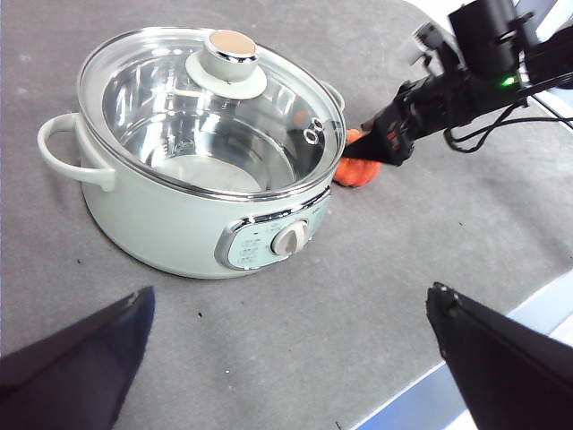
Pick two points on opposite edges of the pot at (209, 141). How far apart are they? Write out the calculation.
True size ≈ 23.9 cm
Edges: (79, 78), (318, 224)
Size in pixels = sqrt((318 - 79)^2 + (224 - 78)^2) = 280 px
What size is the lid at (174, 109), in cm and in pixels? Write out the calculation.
True size ≈ 24.1 cm
Edges: (79, 100), (344, 126)
Size in pixels = sqrt((344 - 79)^2 + (126 - 100)^2) = 266 px
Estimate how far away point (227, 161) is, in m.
0.511
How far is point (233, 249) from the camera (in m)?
0.344
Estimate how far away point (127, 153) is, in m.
0.306
